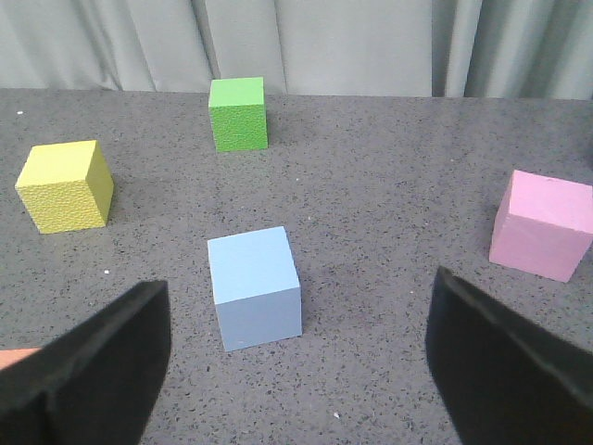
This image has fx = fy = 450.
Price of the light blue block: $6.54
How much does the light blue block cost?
The light blue block costs $6.54.
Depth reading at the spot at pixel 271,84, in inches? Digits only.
24.4
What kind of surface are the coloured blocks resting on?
A dark grey speckled surface
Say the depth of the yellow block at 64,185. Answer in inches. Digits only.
16.0
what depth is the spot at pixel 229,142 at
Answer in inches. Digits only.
20.7
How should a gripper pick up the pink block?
Line the fingers up with two opposite sides, close them gently, and lift straight up.
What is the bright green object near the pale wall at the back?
It is a plain green cube-shaped block.
